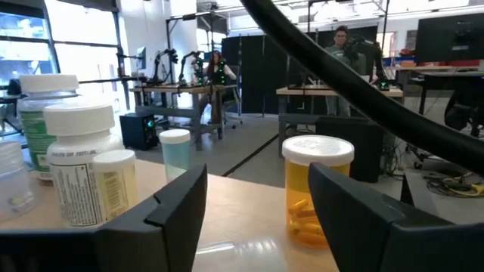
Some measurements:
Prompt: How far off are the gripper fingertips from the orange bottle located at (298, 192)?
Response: The distance separating the orange bottle located at (298, 192) from the fingertips is 61 mm.

